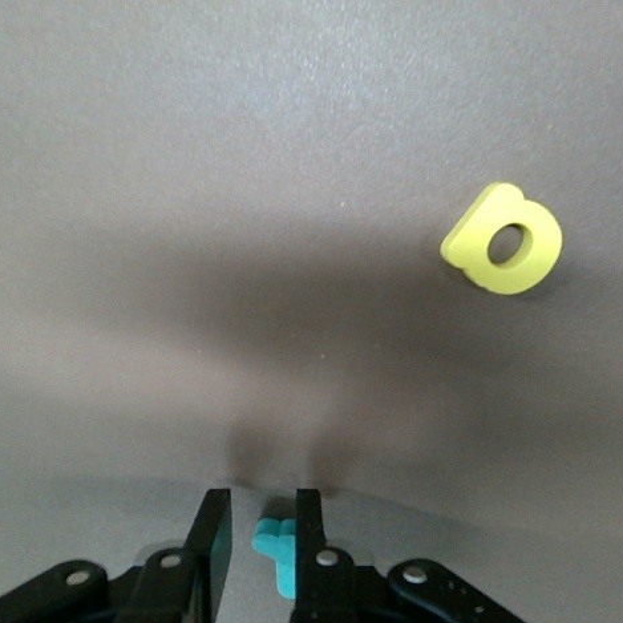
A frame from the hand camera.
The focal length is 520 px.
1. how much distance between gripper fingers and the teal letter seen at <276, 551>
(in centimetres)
1.4
